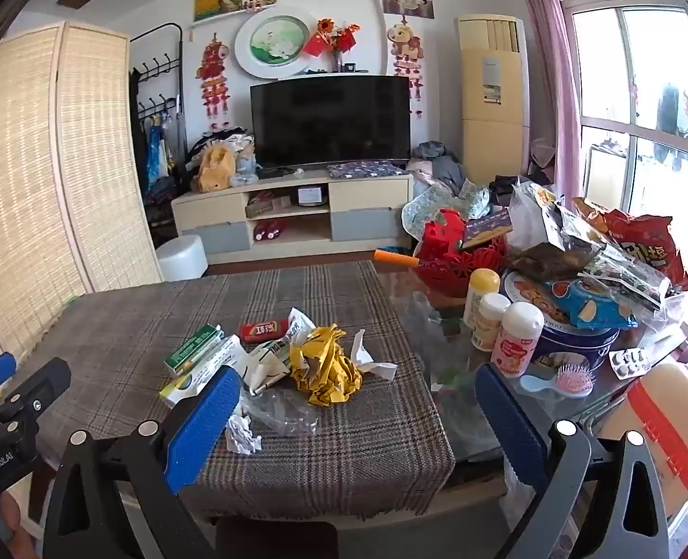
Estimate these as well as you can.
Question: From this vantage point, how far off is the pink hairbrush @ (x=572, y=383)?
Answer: About 301 mm from the camera.

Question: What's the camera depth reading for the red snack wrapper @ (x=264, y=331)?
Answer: I'd say 462 mm.

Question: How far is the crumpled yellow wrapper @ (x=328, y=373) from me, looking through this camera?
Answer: Its depth is about 311 mm.

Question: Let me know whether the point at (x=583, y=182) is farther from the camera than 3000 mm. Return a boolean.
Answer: False

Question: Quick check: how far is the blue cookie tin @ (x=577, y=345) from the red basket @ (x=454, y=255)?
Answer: It's about 276 mm.

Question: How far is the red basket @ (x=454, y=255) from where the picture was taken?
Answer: Estimated at 508 mm.

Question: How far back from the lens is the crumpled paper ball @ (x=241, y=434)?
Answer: Roughly 270 mm.

